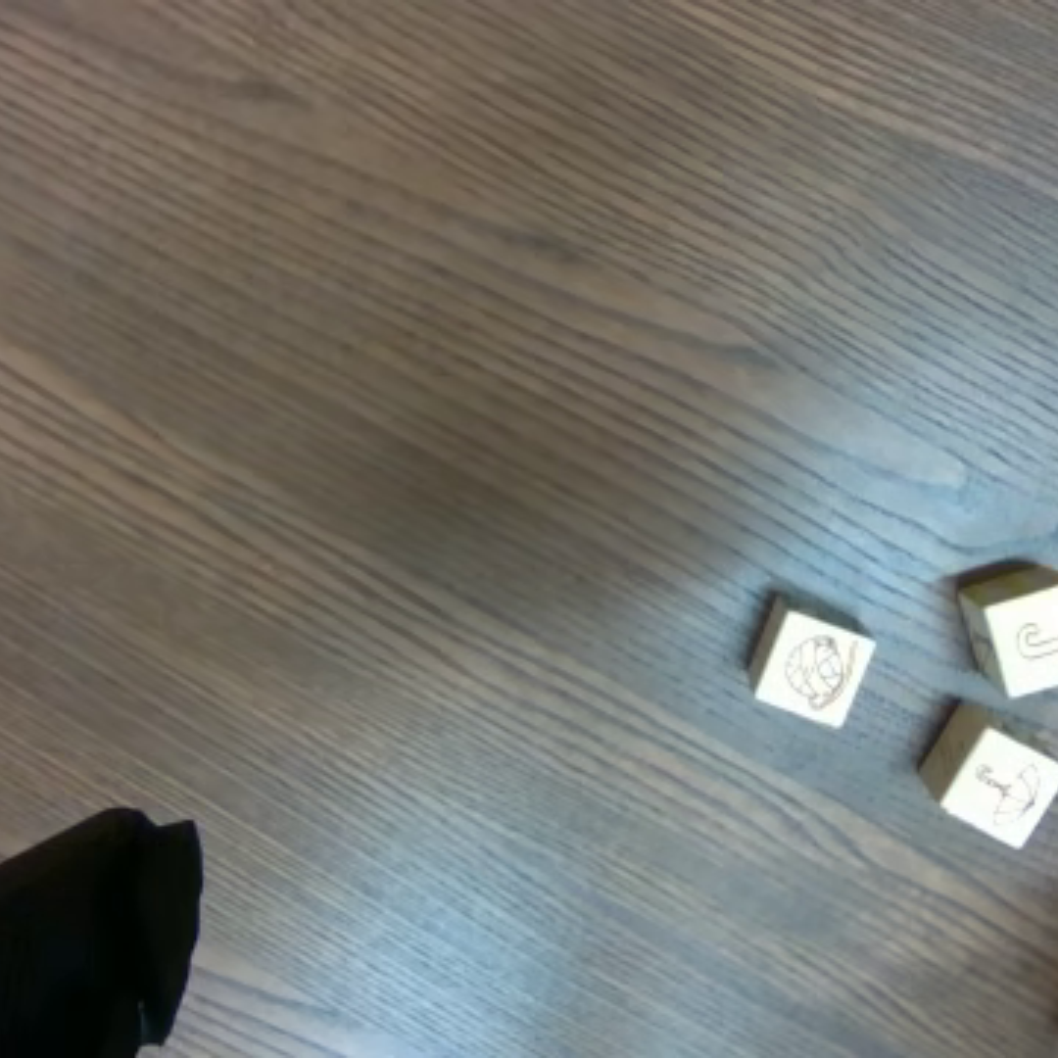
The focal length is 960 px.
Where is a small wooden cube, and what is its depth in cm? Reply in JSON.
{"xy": [1024, 606], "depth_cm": 28.9}
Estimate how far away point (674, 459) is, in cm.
31.9
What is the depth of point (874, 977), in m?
0.338
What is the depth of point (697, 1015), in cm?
34.3
